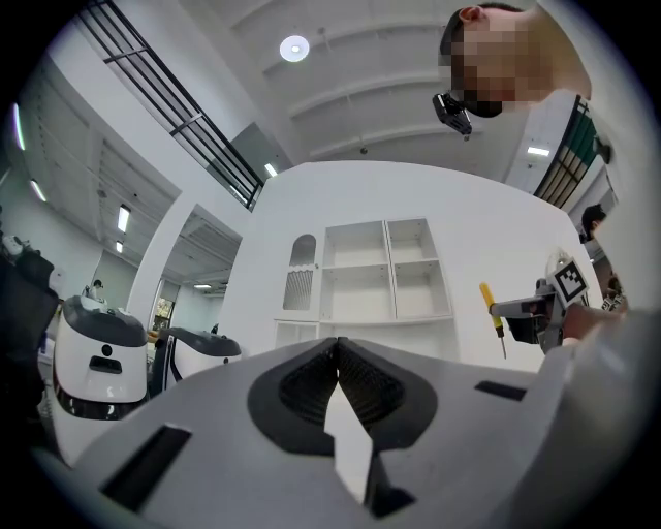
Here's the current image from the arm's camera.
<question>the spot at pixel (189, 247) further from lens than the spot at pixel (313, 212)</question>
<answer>Yep.</answer>
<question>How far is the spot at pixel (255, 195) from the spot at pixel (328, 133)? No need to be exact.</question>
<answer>3.2 m.</answer>
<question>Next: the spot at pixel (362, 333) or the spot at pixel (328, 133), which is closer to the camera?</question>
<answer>The spot at pixel (362, 333).</answer>
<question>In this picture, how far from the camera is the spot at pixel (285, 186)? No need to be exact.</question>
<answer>2.2 m.</answer>
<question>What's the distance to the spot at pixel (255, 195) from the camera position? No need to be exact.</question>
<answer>2.5 m.</answer>
